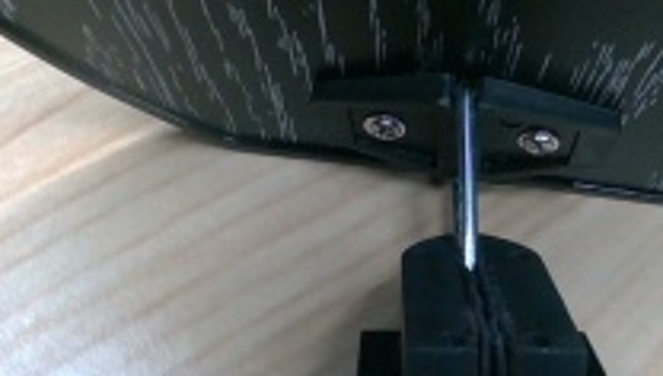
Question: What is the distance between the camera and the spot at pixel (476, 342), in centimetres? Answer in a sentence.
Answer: In camera coordinates, the spot at pixel (476, 342) has a depth of 7.4 centimetres.

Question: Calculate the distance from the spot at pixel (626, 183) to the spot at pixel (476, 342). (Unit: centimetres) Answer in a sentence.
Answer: The spot at pixel (626, 183) and the spot at pixel (476, 342) are 6.1 centimetres apart.

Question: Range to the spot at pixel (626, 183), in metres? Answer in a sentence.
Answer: The camera sees the spot at pixel (626, 183) at a depth of 0.120 metres.

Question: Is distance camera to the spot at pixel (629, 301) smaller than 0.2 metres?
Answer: Yes

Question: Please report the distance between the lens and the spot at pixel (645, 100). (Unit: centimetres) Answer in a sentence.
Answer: The spot at pixel (645, 100) sits 8.1 centimetres from the camera.

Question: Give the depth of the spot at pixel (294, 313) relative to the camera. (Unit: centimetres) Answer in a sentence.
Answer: From the lens, the spot at pixel (294, 313) is about 11.5 centimetres away.

